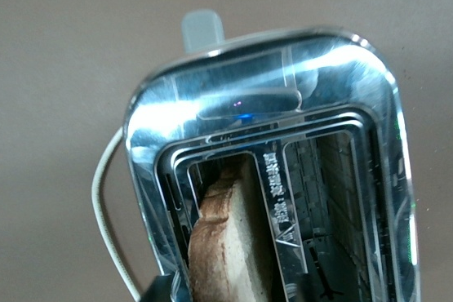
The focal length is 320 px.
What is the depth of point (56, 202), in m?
0.357
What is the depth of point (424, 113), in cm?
34.6
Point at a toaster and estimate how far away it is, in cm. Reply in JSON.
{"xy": [303, 102], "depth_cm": 15.7}
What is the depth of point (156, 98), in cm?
15.6
